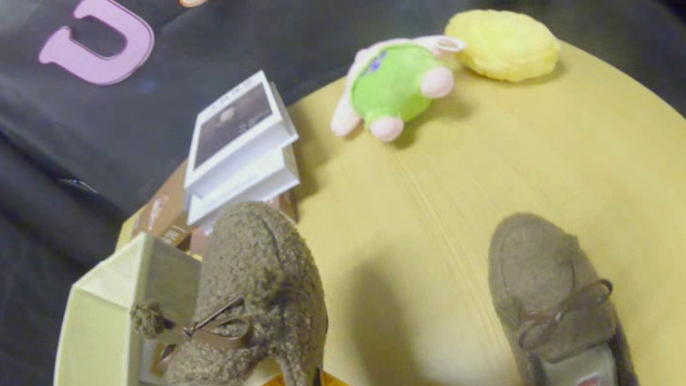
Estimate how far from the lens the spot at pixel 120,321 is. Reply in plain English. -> 32.7 centimeters or so.
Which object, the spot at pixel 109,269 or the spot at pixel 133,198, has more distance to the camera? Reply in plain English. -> The spot at pixel 133,198.
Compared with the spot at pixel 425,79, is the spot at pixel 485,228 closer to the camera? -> yes
